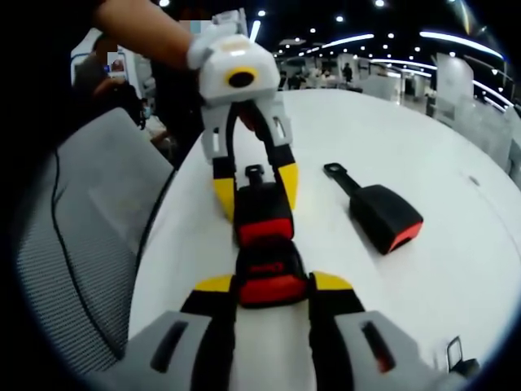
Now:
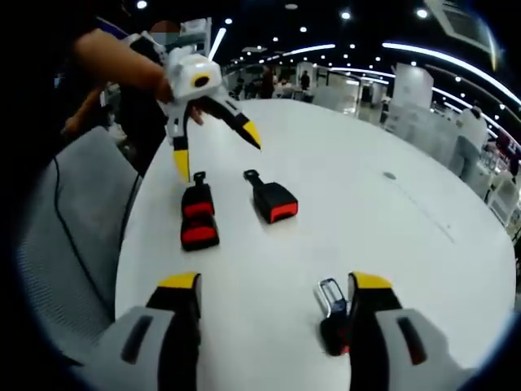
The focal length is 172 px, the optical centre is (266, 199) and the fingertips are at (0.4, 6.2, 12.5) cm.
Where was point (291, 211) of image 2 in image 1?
[413, 233]
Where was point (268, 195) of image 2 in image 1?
[380, 209]
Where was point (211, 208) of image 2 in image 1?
[289, 228]
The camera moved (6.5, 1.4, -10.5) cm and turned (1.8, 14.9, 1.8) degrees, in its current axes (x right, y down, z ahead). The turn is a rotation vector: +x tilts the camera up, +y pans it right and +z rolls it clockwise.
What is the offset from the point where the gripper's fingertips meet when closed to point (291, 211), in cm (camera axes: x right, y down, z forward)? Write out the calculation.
Match in image 1: (413, 233)
Lens distortion: too large to triangulate
Depth ≈ 24.6 cm
Right of the camera = (x − centre x) × depth / focal length = (291 − 266) × 24.6 / 172 = 3.6 cm
Down from the camera = (y − centre y) × depth / focal length = (211 − 199) × 24.6 / 172 = 1.7 cm
Offset = (right, down, depth) − fingertips = (3.6, 1.7, 24.6) − (0.4, 6.2, 12.5) = (3.2, -4.5, 12.1) cm
Would the fingertips close on that exact spot? no
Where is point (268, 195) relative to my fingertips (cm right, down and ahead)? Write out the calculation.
Match in image 1: (380, 209)
Lens distortion: too large to triangulate
Depth ≈ 25.4 cm
Right of the camera = (x − centre x) × depth / focal length = (268 − 266) × 25.4 / 172 = 0.3 cm
Down from the camera = (y − centre y) × depth / focal length = (195 − 199) × 25.4 / 172 = -0.6 cm
Offset = (right, down, depth) − fingertips = (0.3, -0.6, 25.4) − (0.4, 6.2, 12.5) = (-0.1, -6.8, 12.9) cm
Would the fingertips close on that exact spot? no
